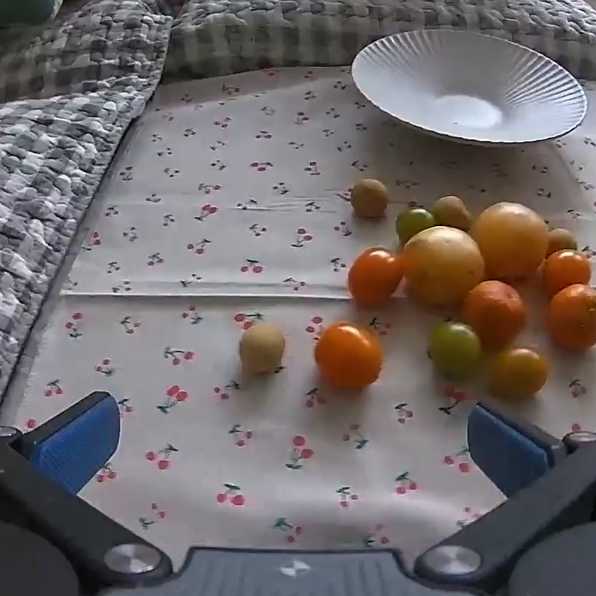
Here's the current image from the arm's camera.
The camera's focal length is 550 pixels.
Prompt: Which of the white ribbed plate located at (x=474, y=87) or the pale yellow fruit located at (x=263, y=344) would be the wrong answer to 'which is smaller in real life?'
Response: the white ribbed plate

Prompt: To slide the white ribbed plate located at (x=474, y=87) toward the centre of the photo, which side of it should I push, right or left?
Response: right

